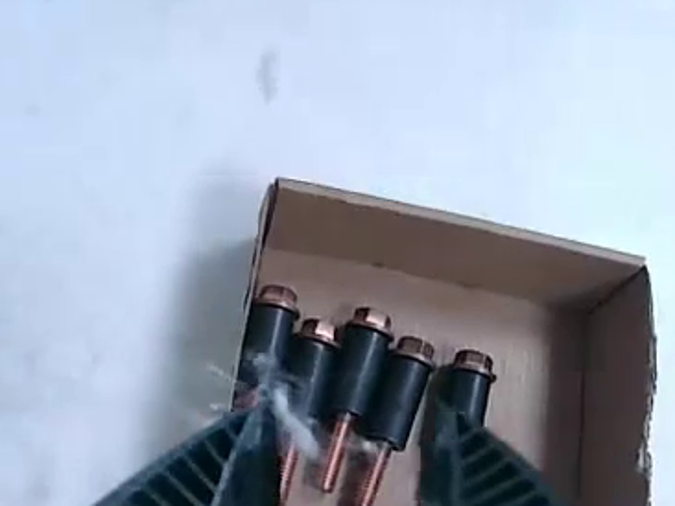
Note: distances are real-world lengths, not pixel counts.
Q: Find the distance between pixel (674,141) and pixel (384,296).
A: 6.6 inches
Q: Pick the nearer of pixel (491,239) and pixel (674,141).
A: Pixel (491,239)
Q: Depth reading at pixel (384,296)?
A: 13.4 inches
